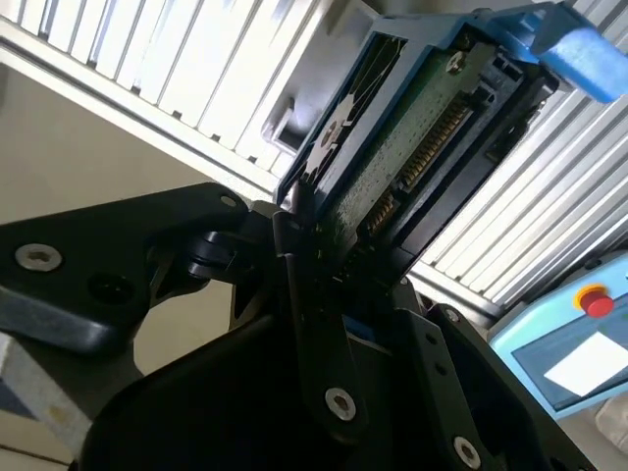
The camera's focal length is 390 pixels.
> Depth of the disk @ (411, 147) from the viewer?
About 4.2 inches
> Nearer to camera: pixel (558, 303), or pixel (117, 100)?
Pixel (117, 100)
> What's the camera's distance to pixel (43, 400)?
About 2.4 inches
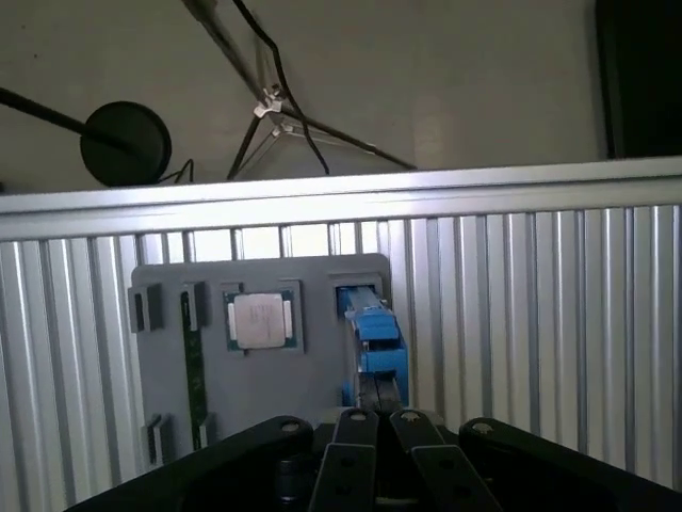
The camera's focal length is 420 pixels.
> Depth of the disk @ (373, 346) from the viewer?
About 7.4 inches
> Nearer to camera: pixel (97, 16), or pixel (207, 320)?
Pixel (207, 320)
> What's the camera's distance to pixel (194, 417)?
About 12.8 inches
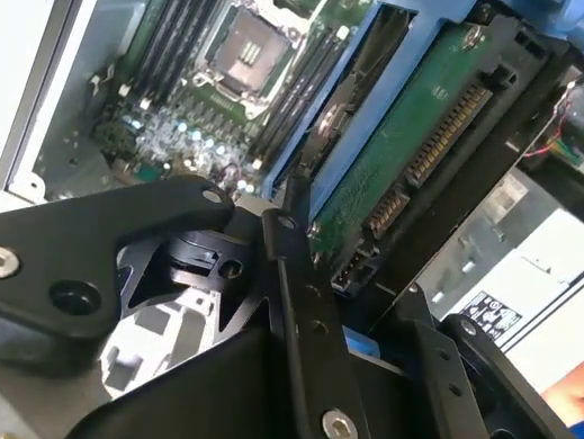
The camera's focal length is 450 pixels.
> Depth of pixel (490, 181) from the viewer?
About 3.9 inches
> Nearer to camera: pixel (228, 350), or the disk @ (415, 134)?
Pixel (228, 350)
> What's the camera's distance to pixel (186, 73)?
About 16.6 inches
